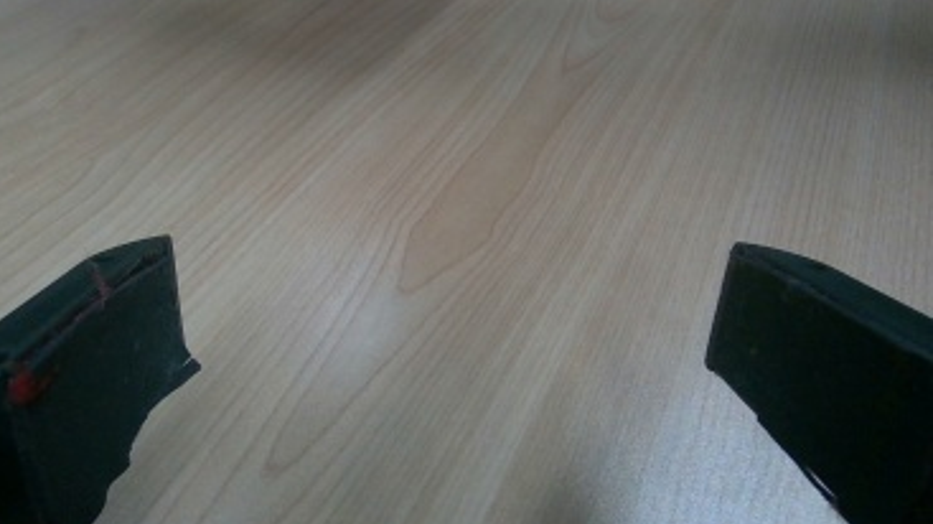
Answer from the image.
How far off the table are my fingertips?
39 millimeters
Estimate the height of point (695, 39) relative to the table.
0 millimeters
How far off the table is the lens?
130 millimeters
